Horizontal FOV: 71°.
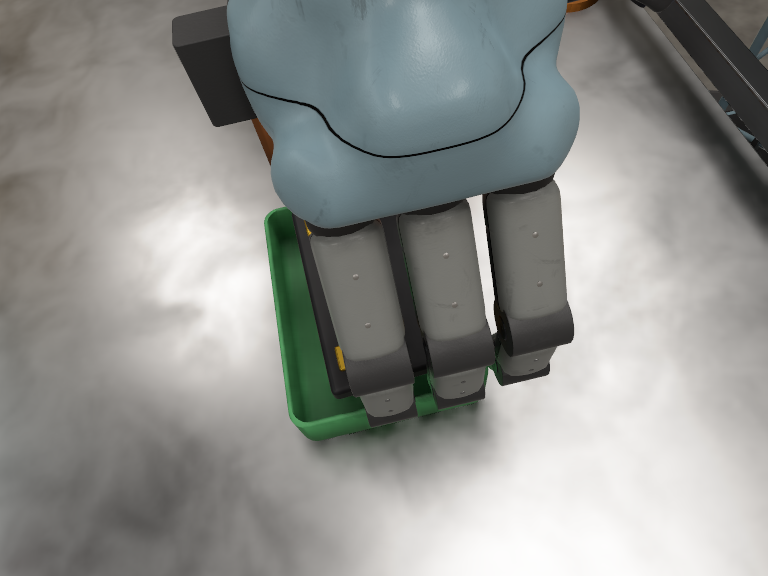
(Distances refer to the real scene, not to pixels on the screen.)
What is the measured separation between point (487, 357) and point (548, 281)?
0.035 metres

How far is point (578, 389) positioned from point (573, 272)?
80mm

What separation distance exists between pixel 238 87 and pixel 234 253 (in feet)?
0.755

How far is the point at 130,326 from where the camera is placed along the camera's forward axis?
36.2 cm

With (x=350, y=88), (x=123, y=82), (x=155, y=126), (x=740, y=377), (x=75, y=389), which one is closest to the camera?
(x=350, y=88)

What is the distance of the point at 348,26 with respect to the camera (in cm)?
13.0

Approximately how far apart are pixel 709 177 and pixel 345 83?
1.112 feet

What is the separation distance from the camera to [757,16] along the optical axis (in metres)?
1.684

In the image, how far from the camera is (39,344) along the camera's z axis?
36.2 cm

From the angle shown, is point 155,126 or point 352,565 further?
point 155,126

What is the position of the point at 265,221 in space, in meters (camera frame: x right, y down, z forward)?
(-0.078, -0.044, 0.350)

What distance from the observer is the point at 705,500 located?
0.277 m

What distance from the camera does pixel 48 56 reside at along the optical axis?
1.709 ft

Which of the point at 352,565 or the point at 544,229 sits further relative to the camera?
the point at 352,565

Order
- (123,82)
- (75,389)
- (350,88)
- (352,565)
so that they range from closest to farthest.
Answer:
(350,88) < (352,565) < (75,389) < (123,82)

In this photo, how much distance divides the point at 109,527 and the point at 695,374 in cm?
34.4

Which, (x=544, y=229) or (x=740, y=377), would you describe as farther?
(x=740, y=377)

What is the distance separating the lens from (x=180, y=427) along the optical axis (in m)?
0.324

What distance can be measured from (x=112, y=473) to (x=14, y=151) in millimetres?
312

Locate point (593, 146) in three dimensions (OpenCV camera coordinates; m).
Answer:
(0.156, -0.106, 0.399)

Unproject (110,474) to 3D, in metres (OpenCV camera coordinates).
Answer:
(-0.161, 0.110, 0.314)

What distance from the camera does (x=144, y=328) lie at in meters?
0.360

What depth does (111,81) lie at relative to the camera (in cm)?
49.2
